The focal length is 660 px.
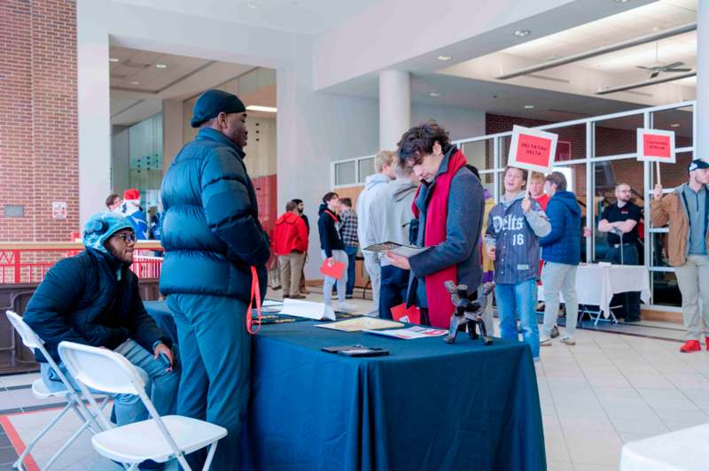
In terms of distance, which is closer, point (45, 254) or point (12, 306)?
point (12, 306)

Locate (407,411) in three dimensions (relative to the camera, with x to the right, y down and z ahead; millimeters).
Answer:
(152, 507, 1905)

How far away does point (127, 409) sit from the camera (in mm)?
2914

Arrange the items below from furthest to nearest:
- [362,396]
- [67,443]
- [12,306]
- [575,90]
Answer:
[575,90] > [12,306] > [67,443] > [362,396]

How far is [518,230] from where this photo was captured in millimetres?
4566

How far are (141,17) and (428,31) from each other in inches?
195

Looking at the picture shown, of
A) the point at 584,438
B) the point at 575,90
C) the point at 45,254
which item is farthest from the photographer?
the point at 575,90

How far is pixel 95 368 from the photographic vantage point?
2211mm

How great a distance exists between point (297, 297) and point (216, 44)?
5.15 metres

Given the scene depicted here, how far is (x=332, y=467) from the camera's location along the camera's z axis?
1.91m

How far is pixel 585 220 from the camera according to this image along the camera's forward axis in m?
8.27

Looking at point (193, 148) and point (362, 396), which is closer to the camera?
point (362, 396)

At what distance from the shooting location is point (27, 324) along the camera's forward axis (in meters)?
2.70

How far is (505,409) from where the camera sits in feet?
7.03

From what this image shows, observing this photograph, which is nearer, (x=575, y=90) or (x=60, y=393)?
(x=60, y=393)

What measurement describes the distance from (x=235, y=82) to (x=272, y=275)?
5180 millimetres

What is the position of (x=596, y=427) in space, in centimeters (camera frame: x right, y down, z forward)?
(132, 105, 360)

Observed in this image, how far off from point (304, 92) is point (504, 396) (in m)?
11.5

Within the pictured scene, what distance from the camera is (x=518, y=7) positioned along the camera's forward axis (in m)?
8.91

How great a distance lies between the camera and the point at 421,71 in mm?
11648

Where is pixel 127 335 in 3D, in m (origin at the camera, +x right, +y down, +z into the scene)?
(-1.03, 0.46, 3.00)

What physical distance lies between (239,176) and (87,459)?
70.1 inches

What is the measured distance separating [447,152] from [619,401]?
2.35 meters
